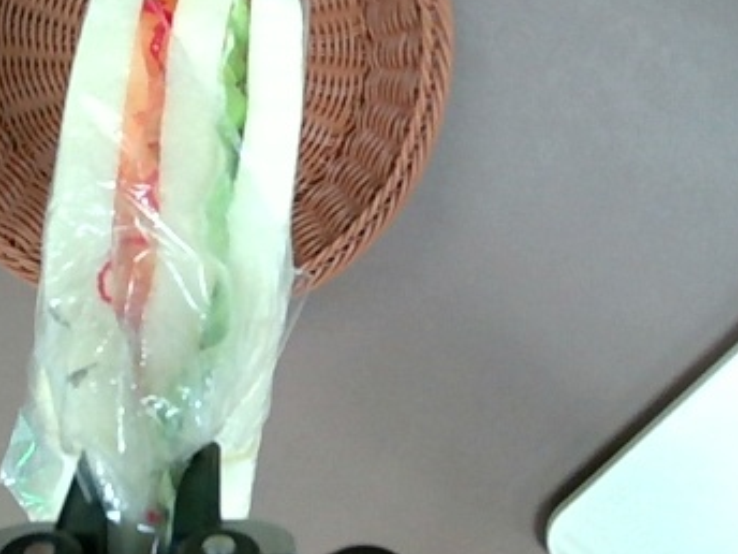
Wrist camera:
(1) Does the spot at [337, 488] or the sandwich at pixel [170, 215] sit farther from the camera?
Solution: The spot at [337, 488].
(2) Which is closer: the spot at [74, 168], the spot at [305, 509]?
Solution: The spot at [74, 168].
(3) Depth check: which is nearer the camera, the spot at [61, 321] or the spot at [370, 430]?
Solution: The spot at [61, 321].
(4) So how far away from us is the spot at [545, 398] in this picture (cm)? No need to be exact.
Solution: 57 centimetres.
(5) does the spot at [357, 445] sit further than 30 centimetres away from the lens
True or false?
Solution: True.
